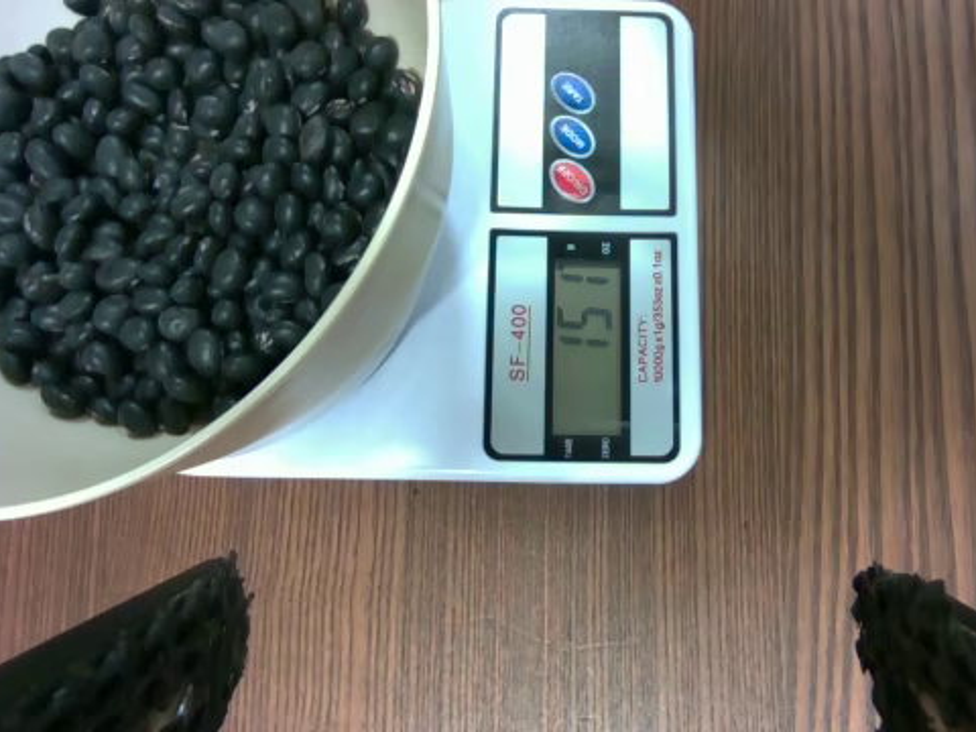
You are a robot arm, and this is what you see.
Input: How far is the fingertip position from the bowl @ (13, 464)? Round it.
Output: 5 inches
Input: Tell me how much farther the gripper must advance to line up with the display @ (588, 281). Round it.
Output: 5 inches
Input: Determine whether the scale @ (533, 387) is within 2 inches of the end-effector fingertips.
Output: no
